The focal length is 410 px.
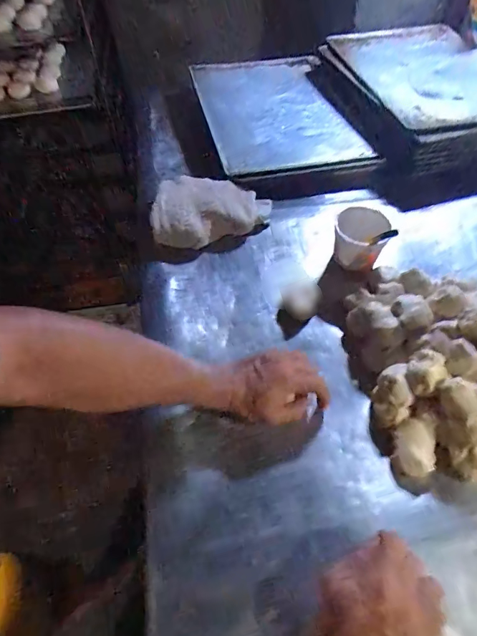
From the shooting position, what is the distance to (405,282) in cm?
62.1

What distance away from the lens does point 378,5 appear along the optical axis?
0.987m

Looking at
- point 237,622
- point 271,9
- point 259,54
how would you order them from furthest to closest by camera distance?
point 259,54
point 271,9
point 237,622

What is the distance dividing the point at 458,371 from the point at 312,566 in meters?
0.281

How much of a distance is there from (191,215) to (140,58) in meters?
0.335

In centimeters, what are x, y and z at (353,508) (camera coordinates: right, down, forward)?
(13.2, 21.8, 47.1)

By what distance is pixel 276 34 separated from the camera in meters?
0.963

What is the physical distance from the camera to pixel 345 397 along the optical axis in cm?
57.4

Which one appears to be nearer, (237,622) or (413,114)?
(237,622)

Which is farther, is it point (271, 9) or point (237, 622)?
point (271, 9)

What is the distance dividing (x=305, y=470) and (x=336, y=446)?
54 mm

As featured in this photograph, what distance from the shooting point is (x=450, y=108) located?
85.0cm

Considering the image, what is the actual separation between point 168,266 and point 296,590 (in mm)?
492

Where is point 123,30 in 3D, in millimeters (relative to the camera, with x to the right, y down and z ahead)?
(-85, -214, 306)

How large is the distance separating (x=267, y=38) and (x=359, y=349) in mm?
787

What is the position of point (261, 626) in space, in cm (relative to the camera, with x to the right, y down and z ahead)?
(2.2, 30.2, 40.3)

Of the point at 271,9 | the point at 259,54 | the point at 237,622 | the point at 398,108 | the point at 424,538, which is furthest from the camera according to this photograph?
the point at 259,54

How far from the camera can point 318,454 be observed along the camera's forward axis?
512mm

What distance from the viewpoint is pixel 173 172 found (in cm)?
83.3

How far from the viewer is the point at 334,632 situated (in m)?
0.356

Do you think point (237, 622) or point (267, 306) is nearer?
point (237, 622)

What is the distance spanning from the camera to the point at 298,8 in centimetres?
90.8

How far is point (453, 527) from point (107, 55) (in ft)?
1.912
